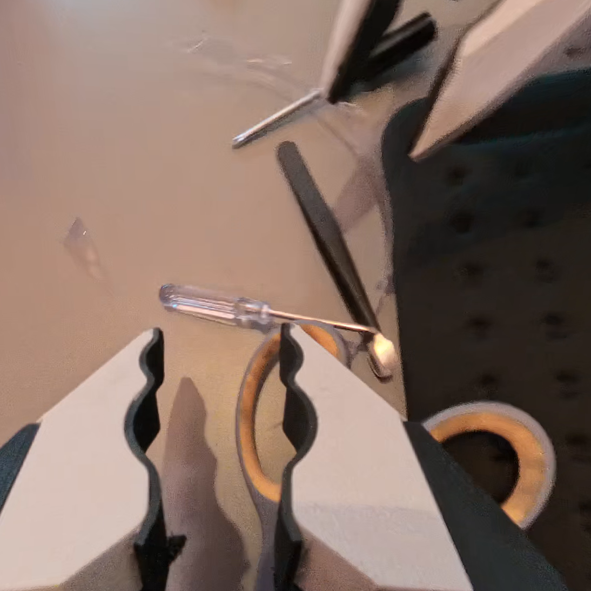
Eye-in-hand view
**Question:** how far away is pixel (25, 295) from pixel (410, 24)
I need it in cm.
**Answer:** Approximately 21.8 cm.

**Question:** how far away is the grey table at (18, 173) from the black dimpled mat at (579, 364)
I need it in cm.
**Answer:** Approximately 25.9 cm.

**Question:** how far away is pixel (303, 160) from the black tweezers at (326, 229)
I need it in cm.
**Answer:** Approximately 4.1 cm.

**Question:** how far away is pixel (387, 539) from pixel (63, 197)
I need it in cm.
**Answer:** Approximately 21.5 cm.

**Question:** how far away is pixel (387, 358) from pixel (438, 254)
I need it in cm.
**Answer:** Approximately 4.7 cm.

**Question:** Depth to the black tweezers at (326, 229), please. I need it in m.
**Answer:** Approximately 0.202 m.

